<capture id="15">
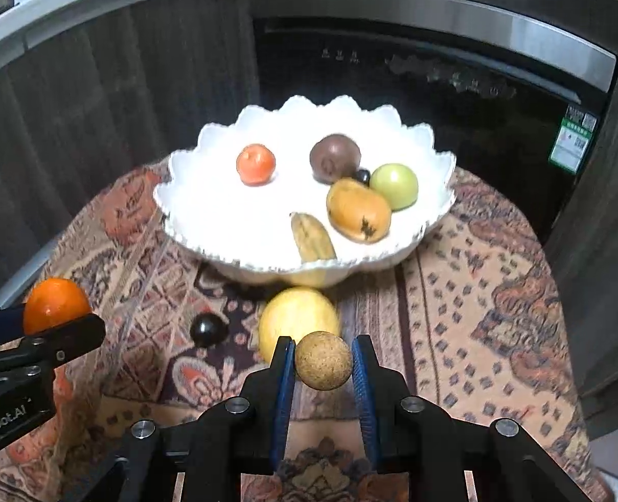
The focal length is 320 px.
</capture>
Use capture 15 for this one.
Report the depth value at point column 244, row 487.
157 millimetres
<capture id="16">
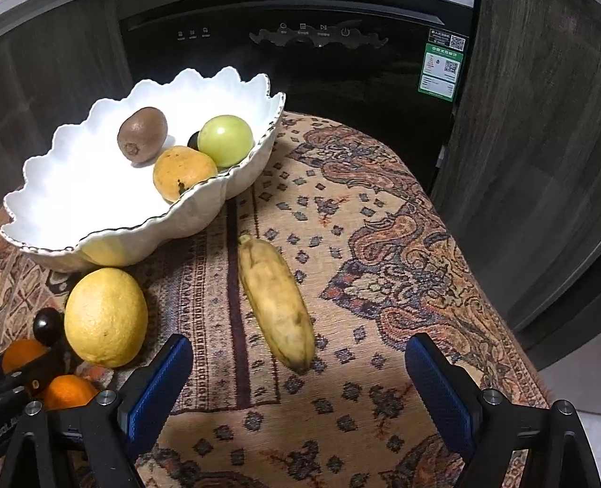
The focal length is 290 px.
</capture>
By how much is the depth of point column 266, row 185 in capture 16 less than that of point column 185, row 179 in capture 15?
59 millimetres
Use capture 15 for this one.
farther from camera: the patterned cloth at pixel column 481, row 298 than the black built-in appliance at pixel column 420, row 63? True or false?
False
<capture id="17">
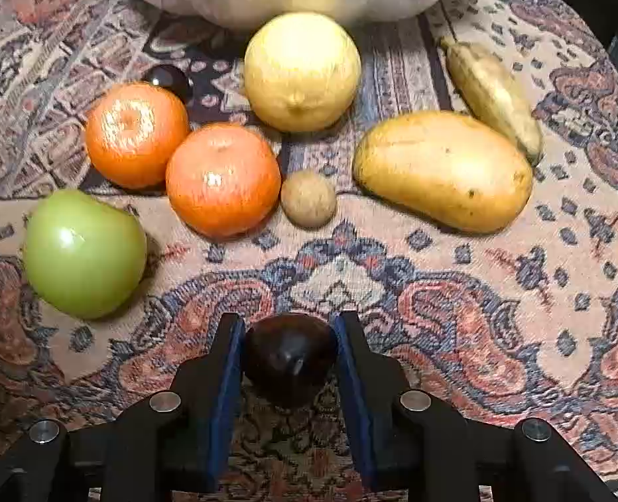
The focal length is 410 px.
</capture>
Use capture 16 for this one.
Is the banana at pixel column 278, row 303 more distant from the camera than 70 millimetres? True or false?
True
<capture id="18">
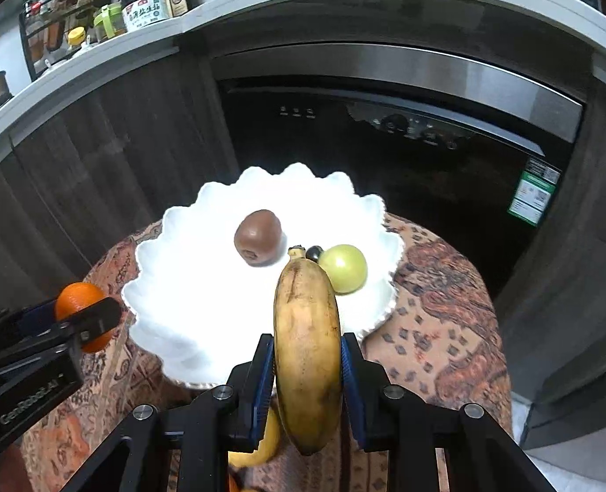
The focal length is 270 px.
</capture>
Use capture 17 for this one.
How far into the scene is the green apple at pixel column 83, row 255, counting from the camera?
123 millimetres
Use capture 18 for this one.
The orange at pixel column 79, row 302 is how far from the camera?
122 millimetres
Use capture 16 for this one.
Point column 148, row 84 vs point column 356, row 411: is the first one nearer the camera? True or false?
False
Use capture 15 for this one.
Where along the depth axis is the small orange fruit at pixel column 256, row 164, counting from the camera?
337 millimetres
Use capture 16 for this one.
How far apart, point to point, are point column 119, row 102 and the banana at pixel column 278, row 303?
333 millimetres
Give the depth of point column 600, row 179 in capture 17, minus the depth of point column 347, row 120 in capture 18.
-179 millimetres
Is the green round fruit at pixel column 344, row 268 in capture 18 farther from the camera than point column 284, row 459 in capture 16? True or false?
True
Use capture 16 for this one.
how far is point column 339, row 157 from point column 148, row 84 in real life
261 millimetres
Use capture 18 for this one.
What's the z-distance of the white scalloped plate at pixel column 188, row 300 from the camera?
291 millimetres
